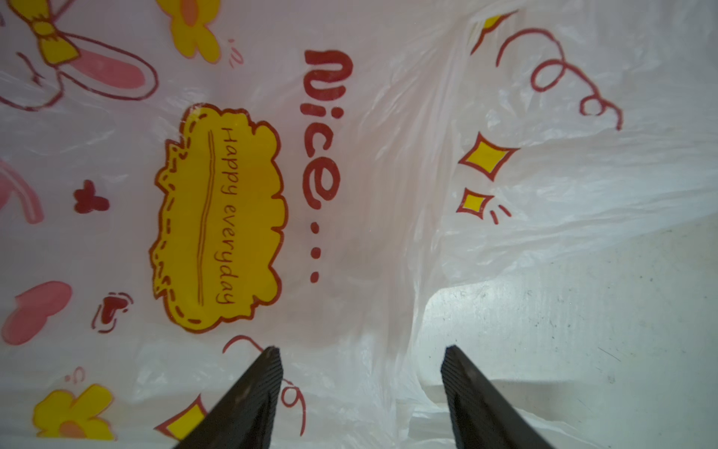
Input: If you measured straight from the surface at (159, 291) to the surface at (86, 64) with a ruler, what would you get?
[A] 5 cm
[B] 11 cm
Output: B
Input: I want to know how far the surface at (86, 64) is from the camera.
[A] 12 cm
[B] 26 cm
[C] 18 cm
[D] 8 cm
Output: A
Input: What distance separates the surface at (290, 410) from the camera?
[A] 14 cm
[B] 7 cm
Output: A
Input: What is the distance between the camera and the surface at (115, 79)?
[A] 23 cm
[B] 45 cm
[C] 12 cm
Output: C
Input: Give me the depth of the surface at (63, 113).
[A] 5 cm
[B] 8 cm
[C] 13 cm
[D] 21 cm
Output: C
